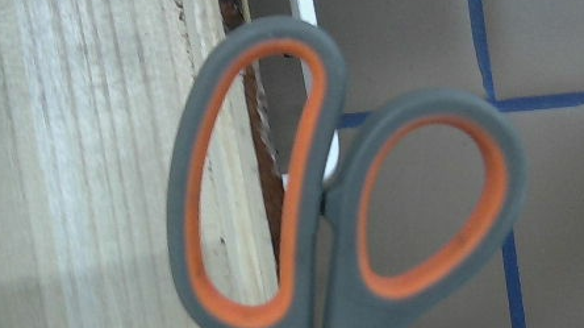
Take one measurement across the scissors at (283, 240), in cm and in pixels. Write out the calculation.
True size ≈ 6.7 cm
Endpoints: (169, 169), (412, 322)
Size in the image = √((412 - 169)² + (322 - 169)²) = 287 px
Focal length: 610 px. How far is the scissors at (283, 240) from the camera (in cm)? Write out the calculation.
Distance = focal length · true size / size in the image = 610 · 6.7 / 287 = 14.2 cm
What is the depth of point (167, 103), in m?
0.293
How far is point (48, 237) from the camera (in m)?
0.281
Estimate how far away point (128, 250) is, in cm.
28.6
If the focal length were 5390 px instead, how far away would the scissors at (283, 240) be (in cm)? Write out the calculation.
Distance = focal length · true size / size in the image = 5390 · 6.7 / 287 = 125.8 cm
